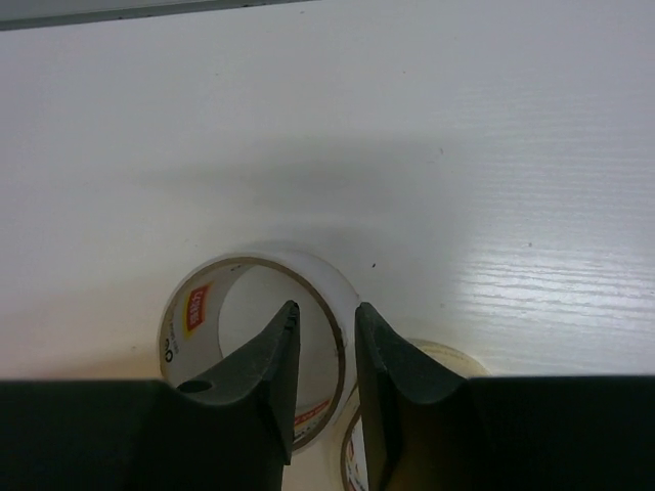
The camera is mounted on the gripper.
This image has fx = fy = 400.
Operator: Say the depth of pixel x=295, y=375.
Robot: It's 0.122 m away.
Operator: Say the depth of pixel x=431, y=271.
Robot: It's 0.185 m away.
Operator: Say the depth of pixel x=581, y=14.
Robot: It's 0.170 m away.
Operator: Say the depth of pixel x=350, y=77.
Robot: It's 0.193 m away.
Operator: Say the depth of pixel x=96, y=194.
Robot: It's 0.227 m away.
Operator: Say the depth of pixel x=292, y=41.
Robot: It's 0.200 m away.
